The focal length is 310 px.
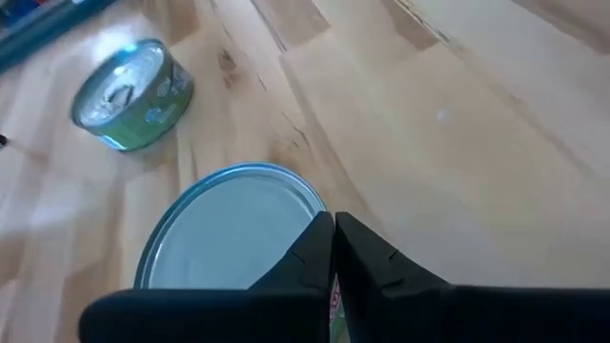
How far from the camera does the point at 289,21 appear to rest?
23.8 cm

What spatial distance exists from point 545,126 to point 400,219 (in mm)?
74

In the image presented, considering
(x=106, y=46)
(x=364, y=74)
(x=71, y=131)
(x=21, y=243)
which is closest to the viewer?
(x=364, y=74)

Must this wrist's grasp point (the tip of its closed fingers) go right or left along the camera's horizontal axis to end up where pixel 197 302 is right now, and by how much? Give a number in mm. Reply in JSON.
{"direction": "left", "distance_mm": 22}

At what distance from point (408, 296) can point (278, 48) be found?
214mm

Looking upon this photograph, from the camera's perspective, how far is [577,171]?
0.118 meters

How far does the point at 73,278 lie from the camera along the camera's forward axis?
0.188m

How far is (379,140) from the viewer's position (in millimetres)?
157

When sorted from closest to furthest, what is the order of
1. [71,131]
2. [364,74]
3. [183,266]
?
[183,266] < [364,74] < [71,131]

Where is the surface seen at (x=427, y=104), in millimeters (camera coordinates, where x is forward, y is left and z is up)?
(157, -62, 36)

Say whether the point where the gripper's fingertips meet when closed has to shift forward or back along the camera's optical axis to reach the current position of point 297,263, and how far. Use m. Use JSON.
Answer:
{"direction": "back", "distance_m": 0.042}

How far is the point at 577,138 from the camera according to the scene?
0.124 meters

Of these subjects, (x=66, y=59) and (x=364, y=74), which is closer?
(x=364, y=74)

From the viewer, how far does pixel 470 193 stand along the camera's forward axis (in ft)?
0.422

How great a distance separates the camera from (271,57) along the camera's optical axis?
22.4cm

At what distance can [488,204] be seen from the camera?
0.408ft

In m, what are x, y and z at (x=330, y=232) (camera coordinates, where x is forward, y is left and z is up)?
(0.087, -0.007, -0.016)

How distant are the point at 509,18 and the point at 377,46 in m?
0.070

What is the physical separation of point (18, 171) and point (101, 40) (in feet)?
0.579

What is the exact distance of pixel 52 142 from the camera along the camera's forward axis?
0.926 feet

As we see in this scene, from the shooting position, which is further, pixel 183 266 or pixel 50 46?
pixel 50 46

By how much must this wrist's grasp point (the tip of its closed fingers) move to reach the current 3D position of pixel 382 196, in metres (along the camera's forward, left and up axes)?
(0.032, -0.025, 0.009)

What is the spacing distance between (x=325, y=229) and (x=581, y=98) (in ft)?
0.426

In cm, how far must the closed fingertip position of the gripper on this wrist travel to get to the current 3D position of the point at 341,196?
4.1

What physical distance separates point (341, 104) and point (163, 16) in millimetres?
263

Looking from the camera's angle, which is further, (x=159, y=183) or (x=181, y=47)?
(x=181, y=47)

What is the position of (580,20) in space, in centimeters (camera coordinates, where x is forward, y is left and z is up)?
(14.9, -13.4, 7.5)
